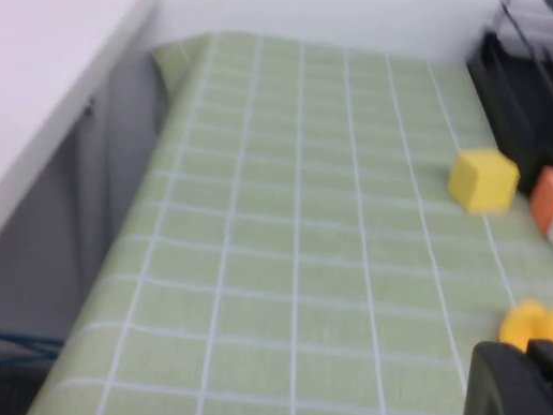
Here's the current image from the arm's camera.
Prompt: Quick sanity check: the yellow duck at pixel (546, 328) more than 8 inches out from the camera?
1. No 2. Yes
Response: 2

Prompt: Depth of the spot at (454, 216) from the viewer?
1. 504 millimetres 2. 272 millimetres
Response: 1

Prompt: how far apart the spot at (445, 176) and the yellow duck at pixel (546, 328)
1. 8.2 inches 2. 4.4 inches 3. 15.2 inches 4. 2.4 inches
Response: 1

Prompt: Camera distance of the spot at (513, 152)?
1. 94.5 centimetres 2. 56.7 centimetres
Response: 2

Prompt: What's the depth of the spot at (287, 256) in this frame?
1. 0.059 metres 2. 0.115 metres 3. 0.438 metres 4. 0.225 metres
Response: 3

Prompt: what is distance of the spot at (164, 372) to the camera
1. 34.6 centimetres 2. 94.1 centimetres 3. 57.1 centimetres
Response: 1

